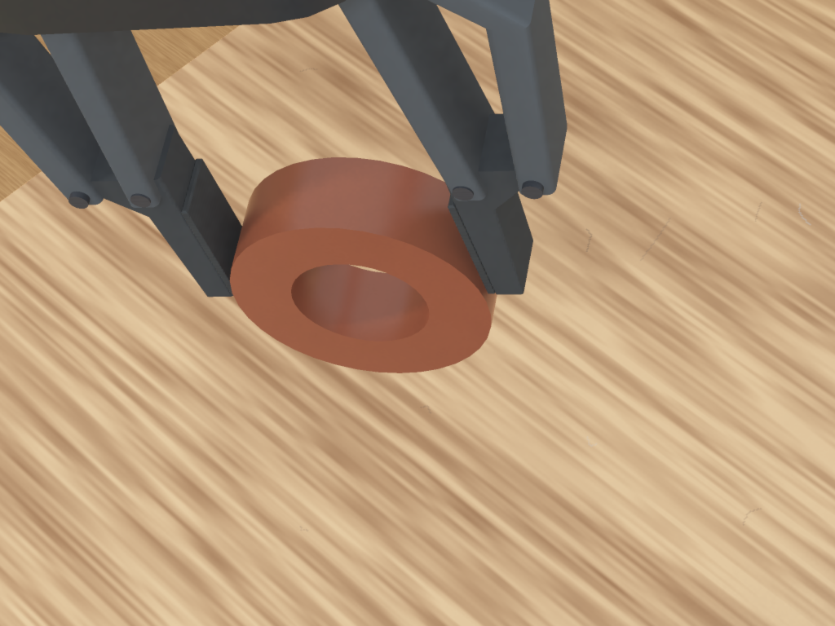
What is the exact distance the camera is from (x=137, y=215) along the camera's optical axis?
898 millimetres

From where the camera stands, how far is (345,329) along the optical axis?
56.8cm

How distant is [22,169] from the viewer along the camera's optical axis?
86.80 inches

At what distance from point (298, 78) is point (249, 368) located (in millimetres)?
138

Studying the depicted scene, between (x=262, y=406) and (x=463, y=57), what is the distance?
0.353 meters

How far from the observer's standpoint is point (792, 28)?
0.915m

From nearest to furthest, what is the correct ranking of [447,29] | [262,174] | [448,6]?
1. [448,6]
2. [447,29]
3. [262,174]

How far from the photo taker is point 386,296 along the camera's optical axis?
0.573m

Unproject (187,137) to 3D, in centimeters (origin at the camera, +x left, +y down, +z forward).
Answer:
(8.7, -6.6, 91.9)

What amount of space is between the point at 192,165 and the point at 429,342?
0.069 metres

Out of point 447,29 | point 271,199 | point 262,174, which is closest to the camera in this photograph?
point 447,29

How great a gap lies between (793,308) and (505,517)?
0.127 metres

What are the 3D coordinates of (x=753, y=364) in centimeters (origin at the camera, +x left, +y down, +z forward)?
(-11.4, 1.7, 82.2)

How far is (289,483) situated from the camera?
32.10 inches

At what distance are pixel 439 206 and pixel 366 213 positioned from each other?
1.7cm

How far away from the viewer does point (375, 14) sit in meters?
0.461

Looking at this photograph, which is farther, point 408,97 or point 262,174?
point 262,174

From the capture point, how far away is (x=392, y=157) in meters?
0.900

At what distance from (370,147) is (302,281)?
34.6cm

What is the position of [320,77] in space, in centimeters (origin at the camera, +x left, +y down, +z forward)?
(3.7, -9.0, 93.0)

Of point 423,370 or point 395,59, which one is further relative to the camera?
point 423,370

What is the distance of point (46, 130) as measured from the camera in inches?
20.46
